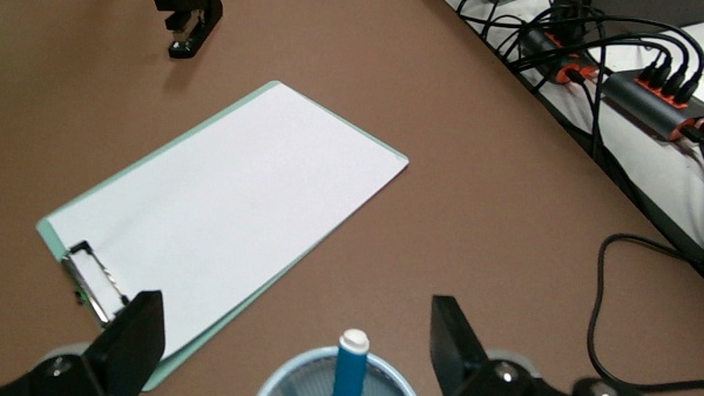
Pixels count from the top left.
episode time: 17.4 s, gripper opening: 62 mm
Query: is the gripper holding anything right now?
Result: no, its jaws are open and empty
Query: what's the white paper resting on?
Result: a light green clipboard
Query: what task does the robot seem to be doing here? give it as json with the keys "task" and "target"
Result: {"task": "possibly reaching to pick up a marker", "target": "blue marker with a white tip"}
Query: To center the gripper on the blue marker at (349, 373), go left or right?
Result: right
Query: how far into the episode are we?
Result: the episode time is 17.4 s.
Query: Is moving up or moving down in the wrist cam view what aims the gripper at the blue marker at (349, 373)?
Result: down
